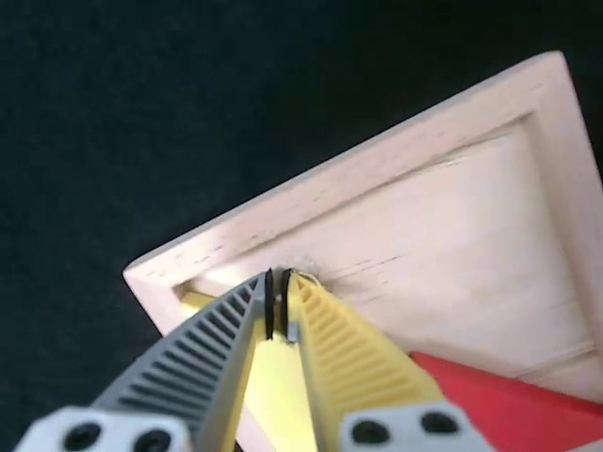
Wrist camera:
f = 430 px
Work out how far the point at 107,63 is from the camera's viewpoint.
It's 9.8 centimeters away.
Depth ordering question: the yellow triangle at 275,386 in front of the point at 464,32 relative to the camera? Write 1 for yes and 0 for no.
0
Distance between the yellow triangle at 275,386 and the red triangle at 490,408 please
Close to 6.2 centimeters.
Would the point at 519,407 be more than 7.2 centimeters from the camera in this shot? Write 1 for yes and 0 for no.
1
Guess how far the red triangle at 490,408 is from the lens.
The red triangle at 490,408 sits about 12.3 centimeters away.
How far away does the point at 80,191 sit from the point where this was shot?
10.8 centimeters from the camera.
